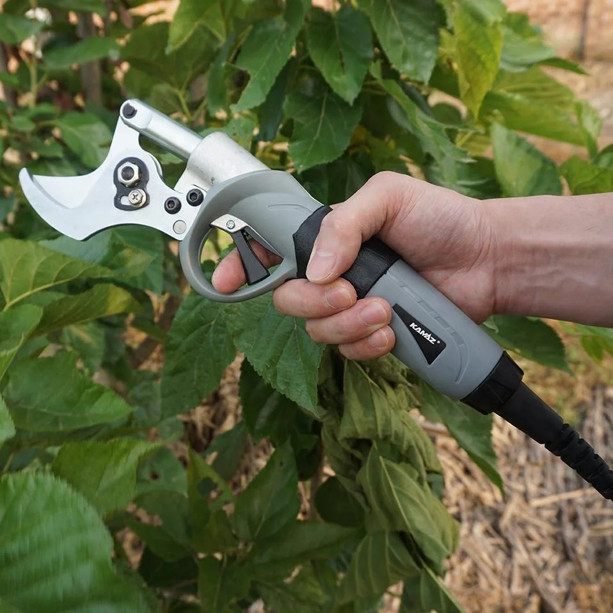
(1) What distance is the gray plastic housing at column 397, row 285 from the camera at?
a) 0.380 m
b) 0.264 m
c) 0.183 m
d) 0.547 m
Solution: d) 0.547 m
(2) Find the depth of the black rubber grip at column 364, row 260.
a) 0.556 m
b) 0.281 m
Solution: a) 0.556 m
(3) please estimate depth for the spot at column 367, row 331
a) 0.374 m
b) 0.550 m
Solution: b) 0.550 m
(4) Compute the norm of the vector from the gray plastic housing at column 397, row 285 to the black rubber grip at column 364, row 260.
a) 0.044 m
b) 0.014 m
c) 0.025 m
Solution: c) 0.025 m
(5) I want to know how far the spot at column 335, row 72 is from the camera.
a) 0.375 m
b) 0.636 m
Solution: b) 0.636 m
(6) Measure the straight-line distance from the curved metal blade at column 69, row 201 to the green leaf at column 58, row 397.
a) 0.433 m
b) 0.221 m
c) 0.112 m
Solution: c) 0.112 m
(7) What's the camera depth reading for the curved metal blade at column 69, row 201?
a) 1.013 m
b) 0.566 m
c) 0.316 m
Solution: b) 0.566 m
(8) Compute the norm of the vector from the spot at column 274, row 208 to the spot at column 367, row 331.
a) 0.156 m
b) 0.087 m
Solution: b) 0.087 m
